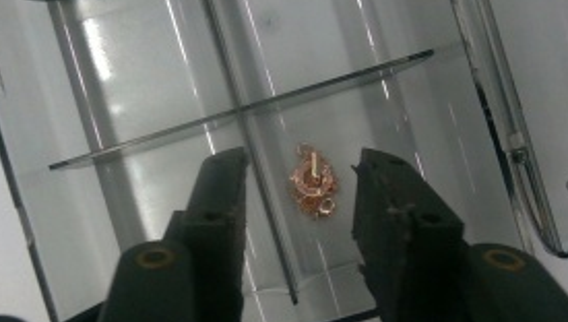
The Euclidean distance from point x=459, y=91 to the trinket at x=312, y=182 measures 2.3 in.
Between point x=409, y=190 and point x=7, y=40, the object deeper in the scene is point x=7, y=40.
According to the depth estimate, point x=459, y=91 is 6.2 in from the camera.
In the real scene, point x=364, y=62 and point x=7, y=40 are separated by 4.8 in, point to point.
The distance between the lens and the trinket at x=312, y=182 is 6.1 in.
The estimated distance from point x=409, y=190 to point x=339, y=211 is 3.0 in.
